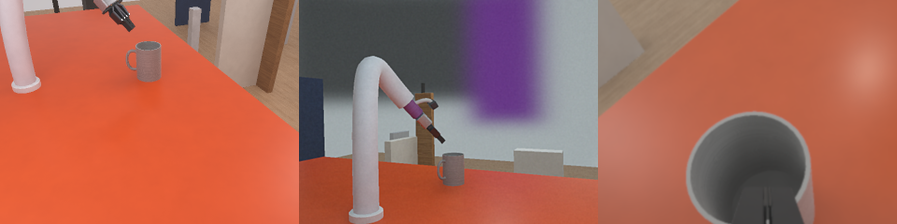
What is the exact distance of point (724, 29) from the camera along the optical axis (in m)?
0.45

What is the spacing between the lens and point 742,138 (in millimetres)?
248

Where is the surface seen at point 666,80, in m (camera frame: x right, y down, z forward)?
(-0.110, -0.043, 0.418)

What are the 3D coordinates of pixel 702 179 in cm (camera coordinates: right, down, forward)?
(-3.4, 5.0, 22.6)

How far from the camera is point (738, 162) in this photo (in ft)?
0.90

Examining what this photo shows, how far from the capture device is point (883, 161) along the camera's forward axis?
0.29 meters

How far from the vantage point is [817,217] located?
10.91 inches

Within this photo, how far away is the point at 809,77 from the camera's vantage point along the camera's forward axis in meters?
0.37

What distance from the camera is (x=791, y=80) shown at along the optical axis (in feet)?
1.22

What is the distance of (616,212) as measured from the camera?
1.067 ft

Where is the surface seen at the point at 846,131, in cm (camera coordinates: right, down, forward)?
(10.8, 2.1, 31.9)

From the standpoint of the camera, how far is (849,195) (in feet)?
0.92
